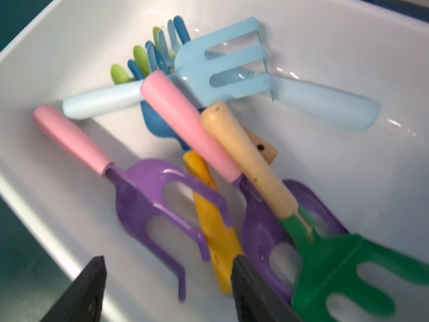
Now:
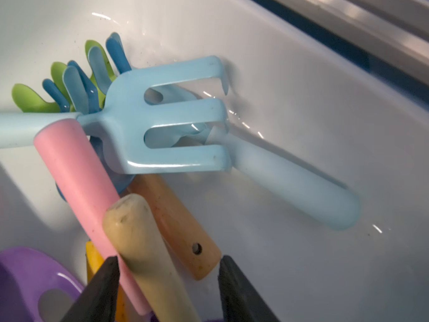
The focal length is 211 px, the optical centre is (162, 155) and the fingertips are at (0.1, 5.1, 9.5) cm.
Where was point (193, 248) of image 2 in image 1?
[258, 147]
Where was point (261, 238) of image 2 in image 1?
[305, 145]
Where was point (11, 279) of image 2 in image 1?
[136, 186]
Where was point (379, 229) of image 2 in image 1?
[397, 122]
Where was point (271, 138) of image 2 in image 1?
[301, 75]
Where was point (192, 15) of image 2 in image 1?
out of view
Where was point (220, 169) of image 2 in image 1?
[269, 91]
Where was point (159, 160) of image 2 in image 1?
[224, 92]
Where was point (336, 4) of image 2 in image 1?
out of view
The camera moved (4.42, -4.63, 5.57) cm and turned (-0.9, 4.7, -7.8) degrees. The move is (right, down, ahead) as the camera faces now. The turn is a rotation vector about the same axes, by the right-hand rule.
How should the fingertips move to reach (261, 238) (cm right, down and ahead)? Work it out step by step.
In image 1: (305, 145)
Lens distortion: small, but non-square pixels can throw off triangulation
Depth by eye ≈ 14.6 cm
Right of the camera ≈ 6.8 cm
Down from the camera ≈ 5.4 cm
Offset = (right, down, depth) - fingertips = (6.8, 5.4, 14.6) - (0.1, 5.1, 9.5) = (6.7, 0.3, 5.1) cm
If I closed now, would that point be between the fingertips? no
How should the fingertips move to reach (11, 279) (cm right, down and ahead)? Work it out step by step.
In image 1: (136, 186)
Lens distortion: small
Corrected for the turn = (136, 186) rotated by (0.9, -4.7, 7.8) degrees = (115, 178)
Parallax in x = 115 - 11 = 104 px
Pixels from centre = 115 - 162 = -47 px
Depth = (focal length × move right - pixels from centre × move ahead) / parallax = (211 × 4.42 - (-47) × 5.57) / 104 = (932.62 - (-261.79)) / 104 = 1194.41 / 104 = 11.5 cm
Right of the camera ≈ -8.3 cm
Down from the camera ≈ 6.3 cm
Offset = (right, down, depth) - fingertips = (-8.3, 6.3, 11.5) - (0.1, 5.1, 9.5) = (-8.4, 1.2, 2.0) cm
If I closed now, would that point be between the fingertips? no
